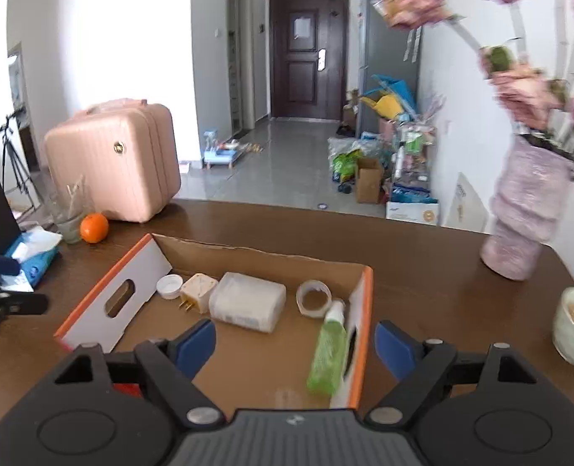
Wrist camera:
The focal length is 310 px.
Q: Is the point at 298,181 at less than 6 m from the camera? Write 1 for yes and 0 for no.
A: 1
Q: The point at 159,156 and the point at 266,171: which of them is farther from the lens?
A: Looks like the point at 266,171.
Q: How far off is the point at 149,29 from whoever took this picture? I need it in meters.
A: The point at 149,29 sits about 2.19 m away.
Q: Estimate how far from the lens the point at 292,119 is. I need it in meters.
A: Looks like 4.61 m.
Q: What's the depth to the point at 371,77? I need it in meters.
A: Estimated at 2.52 m.
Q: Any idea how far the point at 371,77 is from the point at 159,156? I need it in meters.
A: Around 2.55 m.
